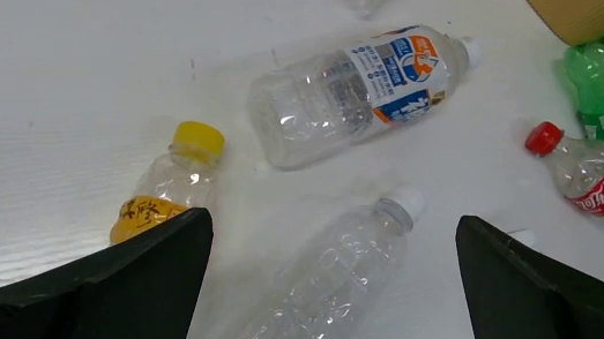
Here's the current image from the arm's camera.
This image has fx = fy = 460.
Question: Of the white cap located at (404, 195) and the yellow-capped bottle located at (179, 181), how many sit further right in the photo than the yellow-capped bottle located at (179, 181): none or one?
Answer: one

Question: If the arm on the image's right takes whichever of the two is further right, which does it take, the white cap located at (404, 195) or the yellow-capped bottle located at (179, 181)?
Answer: the white cap

